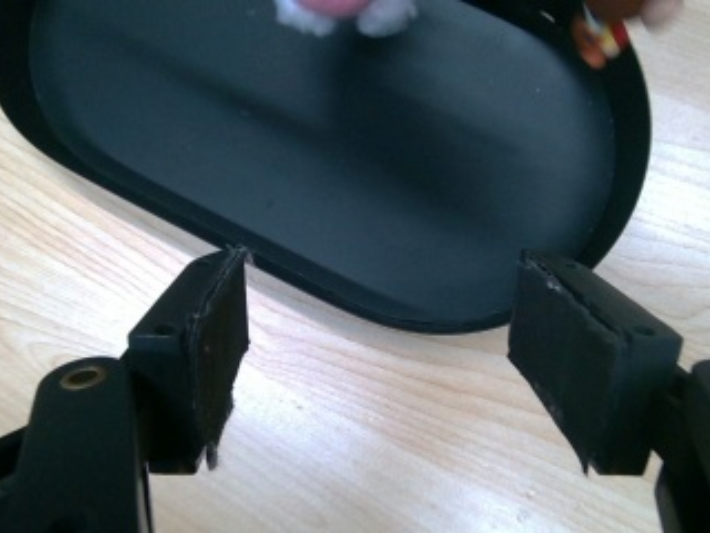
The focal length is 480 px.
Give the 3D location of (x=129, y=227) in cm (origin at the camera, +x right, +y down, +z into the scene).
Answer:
(-11.1, -1.9, 23.3)

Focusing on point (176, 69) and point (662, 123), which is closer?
point (662, 123)

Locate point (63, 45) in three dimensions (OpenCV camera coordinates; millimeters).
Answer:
(-148, -112, 238)

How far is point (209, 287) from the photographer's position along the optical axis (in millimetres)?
84

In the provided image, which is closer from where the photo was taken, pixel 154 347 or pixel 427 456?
pixel 154 347

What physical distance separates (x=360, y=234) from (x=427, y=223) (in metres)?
0.030

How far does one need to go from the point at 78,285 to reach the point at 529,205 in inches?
8.52

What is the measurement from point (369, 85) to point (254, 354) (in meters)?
0.133

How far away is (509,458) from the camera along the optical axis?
0.679 ft

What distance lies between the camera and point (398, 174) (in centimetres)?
21.4

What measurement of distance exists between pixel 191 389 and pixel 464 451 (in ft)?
0.551

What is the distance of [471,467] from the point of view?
0.685 feet

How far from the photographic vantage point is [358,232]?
216 mm

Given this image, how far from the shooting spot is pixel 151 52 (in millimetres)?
230

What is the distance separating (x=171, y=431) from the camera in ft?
0.236

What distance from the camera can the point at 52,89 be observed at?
0.238 metres

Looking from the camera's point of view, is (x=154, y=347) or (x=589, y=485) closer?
(x=154, y=347)
